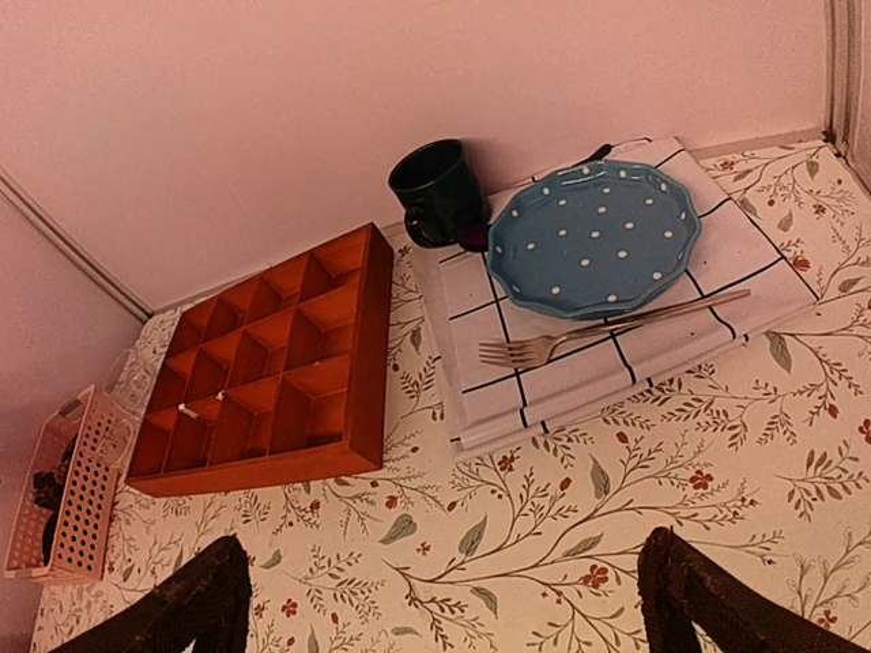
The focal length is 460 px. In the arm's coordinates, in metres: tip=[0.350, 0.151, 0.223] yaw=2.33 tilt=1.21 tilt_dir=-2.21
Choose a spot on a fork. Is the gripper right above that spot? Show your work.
Fork: pixel (524, 354)
Spot straight below the gripper: (594, 613)
Error right in the image ≈ -0.020 m
Error up in the image ≈ 0.205 m
Image right, in the arm's axes = (cos(yaw), sin(yaw)) = (cos(2.33), sin(2.33)) = (-0.688, 0.725)
Image up, in the arm's axes = (-sin(yaw), cos(yaw)) = (-0.725, -0.688)
Move = error right × image right + error up × image up = -0.020 × (-0.688, 0.725) + 0.205 × (-0.725, -0.688) = (-0.135, -0.156) m
Goal = tip + move = (0.350, 0.151) + (-0.135, -0.156) = (0.215, -0.005) m
Distance to move = √((-0.135)² + (-0.156)²) = 0.206 m
Lined up (within 0.02 m)? 0.206 ≥ 0.02, so no
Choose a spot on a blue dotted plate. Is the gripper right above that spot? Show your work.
Blue dotted plate: pixel (591, 241)
Spot straight below the gripper: (594, 613)
Error right in the image ≈ 0.063 m
Error up in the image ≈ 0.296 m
Image right, in the arm's axes = (cos(yaw), sin(yaw)) = (cos(2.33), sin(2.33)) = (-0.688, 0.725)
Image up, in the arm's axes = (-sin(yaw), cos(yaw)) = (-0.725, -0.688)
Move = error right × image right + error up × image up = 0.063 × (-0.688, 0.725) + 0.296 × (-0.725, -0.688) = (-0.258, -0.158) m
Goal = tip + move = (0.350, 0.151) + (-0.258, -0.158) = (0.092, -0.007) m
Distance to move = √((-0.258)² + (-0.158)²) = 0.303 m
Lined up (within 0.02 m)? 0.303 ≥ 0.02, so no
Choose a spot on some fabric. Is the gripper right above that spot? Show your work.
Fabric: pixel (500, 407)
Spot straight below the gripper: (594, 613)
Error right in the image ≈ -0.046 m
Error up in the image ≈ 0.162 m
Image right, in the arm's axes = (cos(yaw), sin(yaw)) = (cos(2.33), sin(2.33)) = (-0.688, 0.725)
Image up, in the arm's axes = (-sin(yaw), cos(yaw)) = (-0.725, -0.688)
Move = error right × image right + error up × image up = -0.046 × (-0.688, 0.725) + 0.162 × (-0.725, -0.688) = (-0.086, -0.145) m
Goal = tip + move = (0.350, 0.151) + (-0.086, -0.145) = (0.264, 0.006) m
Distance to move = √((-0.086)² + (-0.145)²) = 0.169 m
Lined up (within 0.02 m)? 0.169 ≥ 0.02, so no
